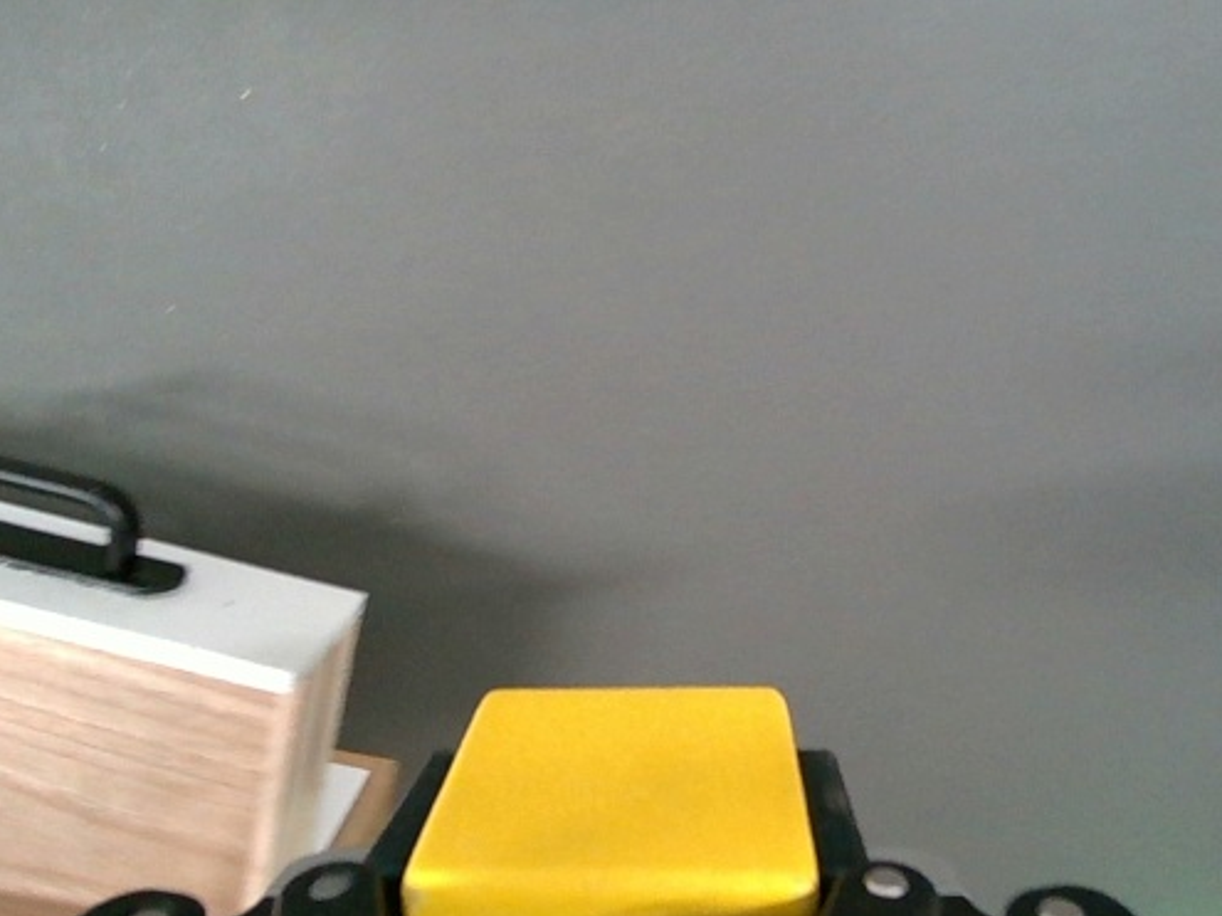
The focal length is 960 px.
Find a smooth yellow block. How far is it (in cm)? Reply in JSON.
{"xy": [611, 872], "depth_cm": 11.3}
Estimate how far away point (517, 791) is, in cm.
12.9
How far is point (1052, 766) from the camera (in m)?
0.558
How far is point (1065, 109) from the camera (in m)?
0.450
